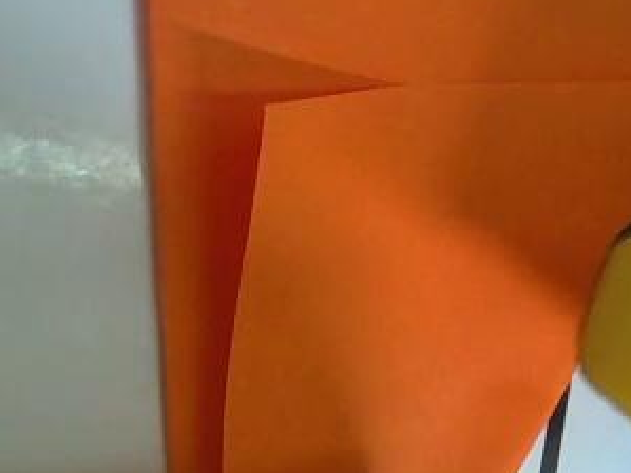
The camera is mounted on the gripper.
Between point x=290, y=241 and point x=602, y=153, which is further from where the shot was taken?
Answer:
point x=602, y=153
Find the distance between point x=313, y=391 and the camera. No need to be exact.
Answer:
87 millimeters
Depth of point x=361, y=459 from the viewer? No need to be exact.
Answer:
92 millimeters
